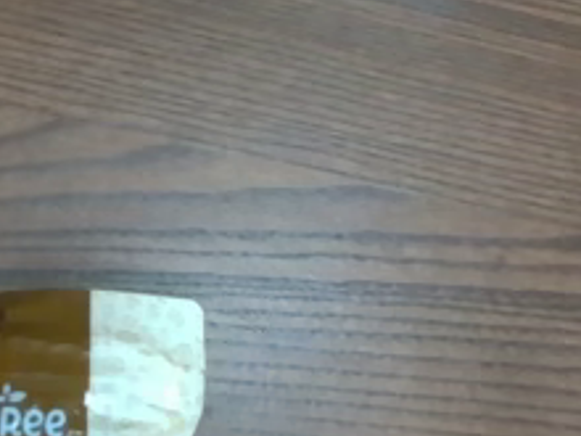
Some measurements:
### Is the spot at (112, 96) or is the spot at (167, 410) the farther one from the camera?
the spot at (112, 96)

### Next: the spot at (209, 96) or the spot at (114, 307), which is closer to the camera?
the spot at (114, 307)

### Out of the spot at (114, 291) and the spot at (458, 133), which is closer in?
the spot at (114, 291)

### How much distance separates the camera from the spot at (423, 350)?
36.4 cm

### The spot at (167, 410) to the spot at (114, 307), how far?
4.3 cm

